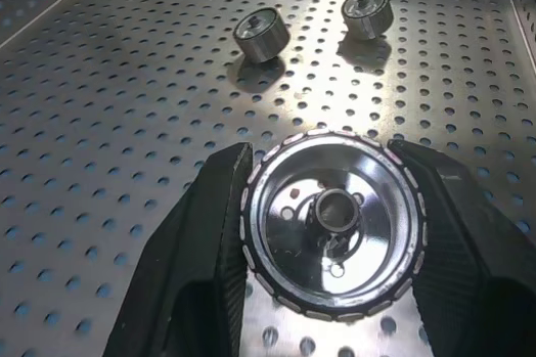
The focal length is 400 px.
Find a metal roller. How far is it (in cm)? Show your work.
Position in the image: (262, 36)
Endpoints: (248, 14), (276, 55)
Size in the image = √((276 − 248)² + (55 − 14)²) = 50 px
True size ≈ 3.5 cm
Depth = focal length × true size / size in the image = 400 × 3.5 / 50 = 28.0 cm
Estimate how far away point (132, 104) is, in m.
0.25
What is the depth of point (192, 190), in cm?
8.1
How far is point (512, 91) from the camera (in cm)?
25.3
